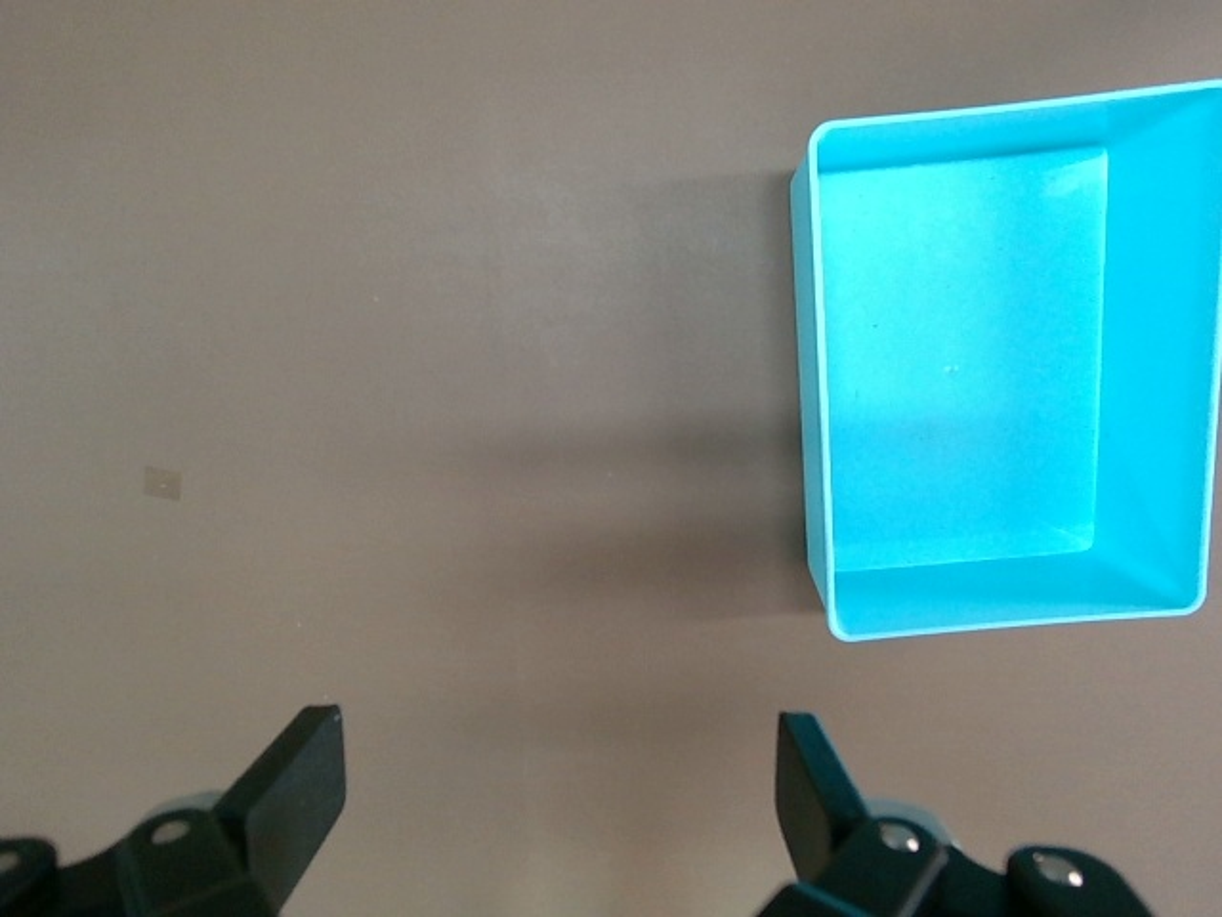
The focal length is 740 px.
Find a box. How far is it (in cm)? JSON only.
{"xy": [820, 383], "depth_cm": 45.6}
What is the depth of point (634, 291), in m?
0.538
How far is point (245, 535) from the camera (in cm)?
57.9
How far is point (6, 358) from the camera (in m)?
0.557
